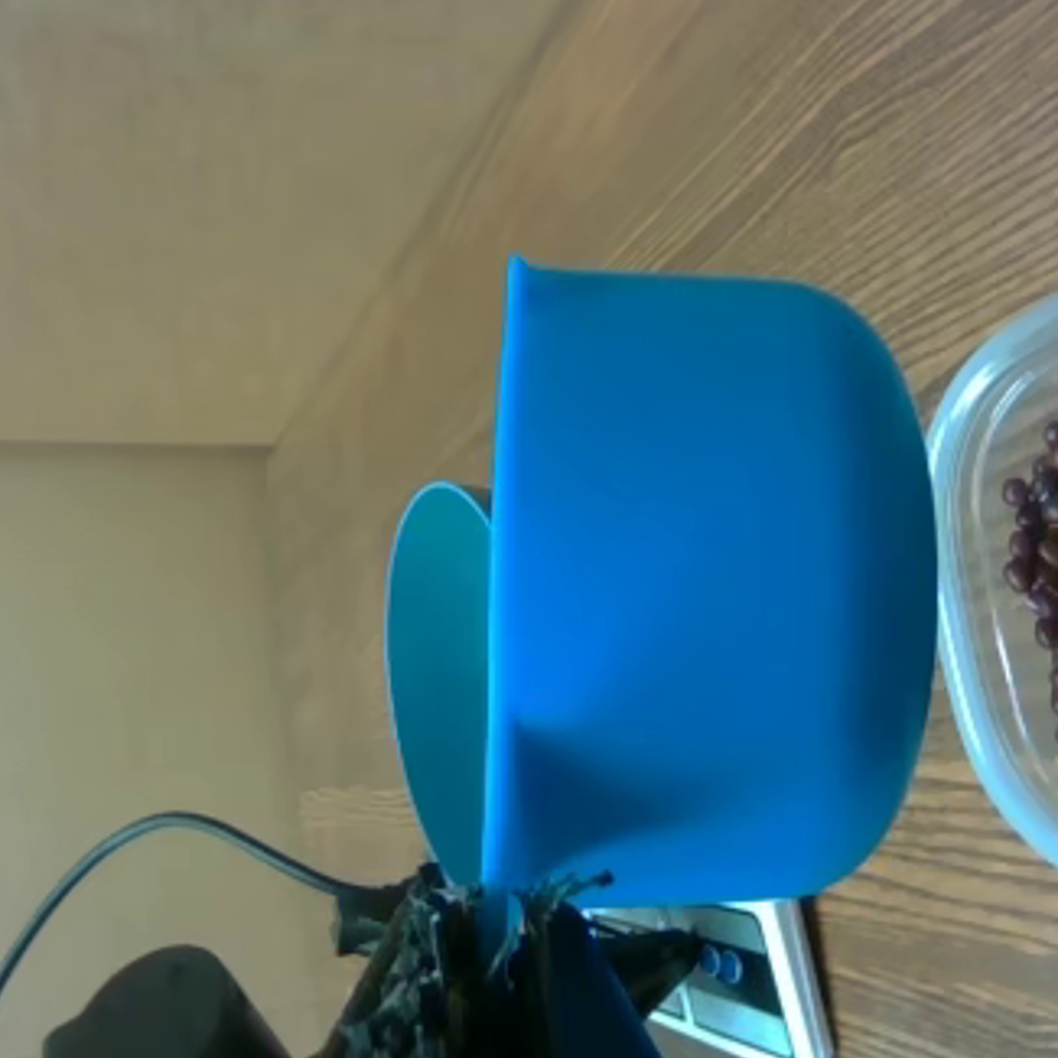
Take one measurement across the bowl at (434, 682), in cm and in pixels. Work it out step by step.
Actual span ≈ 16.1 cm
Edges: (433, 857), (438, 483)
Span in the image = √((438 − 433)² + (857 − 483)²) = 374 px
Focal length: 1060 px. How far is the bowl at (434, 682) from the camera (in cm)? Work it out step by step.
Distance = focal length × actual span ÷ span in the image = 1060 × 16.1 ÷ 374 = 45.6 cm
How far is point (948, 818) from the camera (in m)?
0.32
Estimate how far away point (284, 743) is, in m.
1.18
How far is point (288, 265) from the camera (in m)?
0.74
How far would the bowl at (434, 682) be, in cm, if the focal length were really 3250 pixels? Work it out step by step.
Distance = focal length × actual span ÷ span in the image = 3250 × 16.1 ÷ 374 = 139.9 cm
